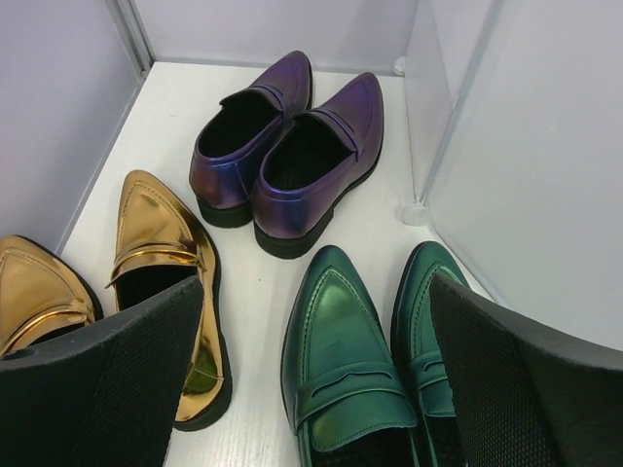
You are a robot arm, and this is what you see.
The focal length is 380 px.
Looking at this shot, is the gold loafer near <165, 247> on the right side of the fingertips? no
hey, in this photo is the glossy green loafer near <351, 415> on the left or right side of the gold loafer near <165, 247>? right
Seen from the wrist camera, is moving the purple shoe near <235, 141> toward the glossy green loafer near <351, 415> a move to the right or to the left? right
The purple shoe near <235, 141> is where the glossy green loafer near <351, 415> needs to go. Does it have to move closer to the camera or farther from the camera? farther
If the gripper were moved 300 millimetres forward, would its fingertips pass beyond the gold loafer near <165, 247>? yes
